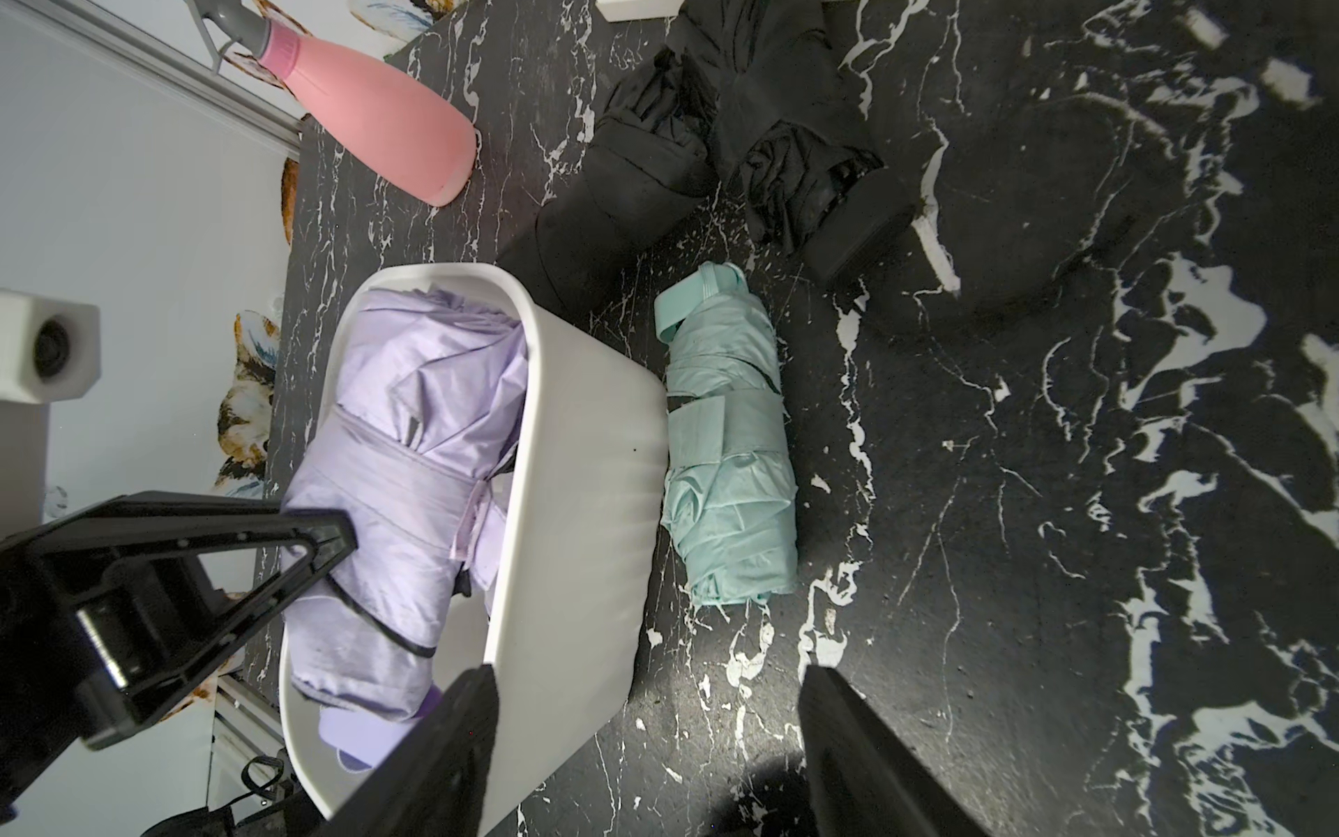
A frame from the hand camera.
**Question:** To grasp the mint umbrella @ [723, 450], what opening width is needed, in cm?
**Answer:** 5.8 cm.

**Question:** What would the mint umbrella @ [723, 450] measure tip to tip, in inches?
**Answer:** 6.5 in.

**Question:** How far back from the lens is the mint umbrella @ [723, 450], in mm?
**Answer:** 220 mm.

